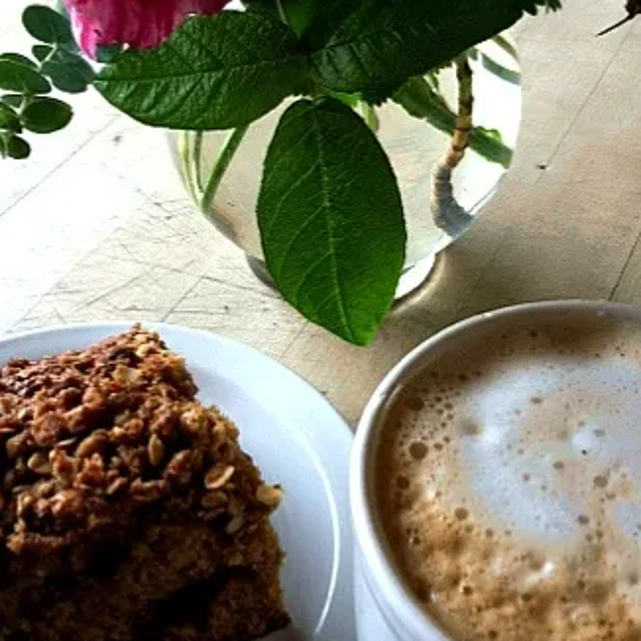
Input: how far between the glass vase at (415, 144) and the flower stem at (455, 156)
Report lengths in cm. Answer in JSON.
Output: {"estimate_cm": 1.4}
Input: Could a parallel gripper set to 3 cm close around the green leaf at (331, 219)? Answer in JSON.
Output: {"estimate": false}
Input: Next: overall length of the glass vase. Report lengths in cm. Answer in JSON.
Output: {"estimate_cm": 11.1}
Input: The flower stem at (455, 156): how wide? Report lengths in cm. Answer in JSON.
Output: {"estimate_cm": 0.7}
Input: Which lies at the greater depth: the glass vase or the green leaf at (331, 219)? Answer in JSON.
Output: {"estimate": "glass vase"}
